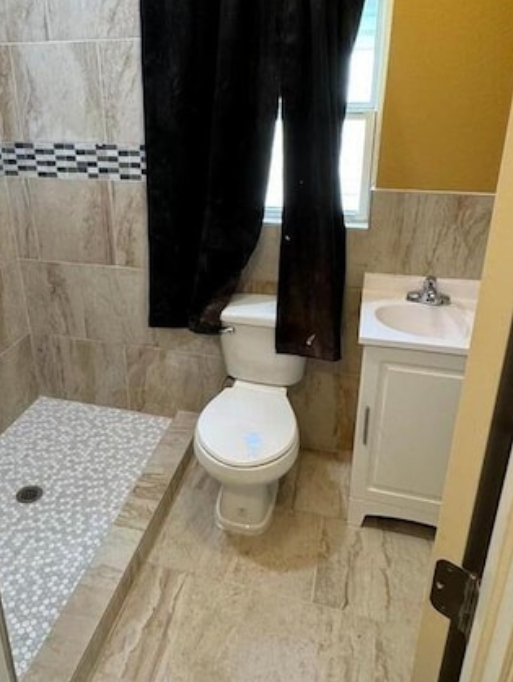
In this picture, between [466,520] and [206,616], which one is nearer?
[466,520]

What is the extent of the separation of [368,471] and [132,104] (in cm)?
167

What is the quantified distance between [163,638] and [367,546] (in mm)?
789

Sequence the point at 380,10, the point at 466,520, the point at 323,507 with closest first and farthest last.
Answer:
the point at 466,520, the point at 380,10, the point at 323,507

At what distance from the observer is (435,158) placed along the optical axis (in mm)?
1949

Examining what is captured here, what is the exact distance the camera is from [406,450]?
201 centimetres

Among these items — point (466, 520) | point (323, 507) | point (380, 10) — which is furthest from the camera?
point (323, 507)

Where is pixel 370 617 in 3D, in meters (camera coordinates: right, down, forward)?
(0.34, 0.85, 1.87)

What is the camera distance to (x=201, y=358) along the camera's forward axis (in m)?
2.47

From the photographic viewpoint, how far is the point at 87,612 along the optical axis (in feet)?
5.59

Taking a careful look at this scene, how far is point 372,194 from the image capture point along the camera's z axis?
203cm

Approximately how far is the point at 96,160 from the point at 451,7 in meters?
1.43

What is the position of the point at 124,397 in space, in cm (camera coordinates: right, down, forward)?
(-66, 26, 264)

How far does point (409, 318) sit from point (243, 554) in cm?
104

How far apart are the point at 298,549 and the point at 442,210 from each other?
4.37ft

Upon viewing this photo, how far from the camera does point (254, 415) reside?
209 centimetres

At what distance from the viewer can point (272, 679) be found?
1671 millimetres

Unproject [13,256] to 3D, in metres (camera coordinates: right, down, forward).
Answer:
(-1.14, -0.41, 2.37)

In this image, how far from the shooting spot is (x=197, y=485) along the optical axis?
229cm

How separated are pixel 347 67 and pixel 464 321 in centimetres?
98

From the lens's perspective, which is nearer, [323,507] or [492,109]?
[492,109]

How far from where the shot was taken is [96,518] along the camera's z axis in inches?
82.3

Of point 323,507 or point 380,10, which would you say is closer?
point 380,10
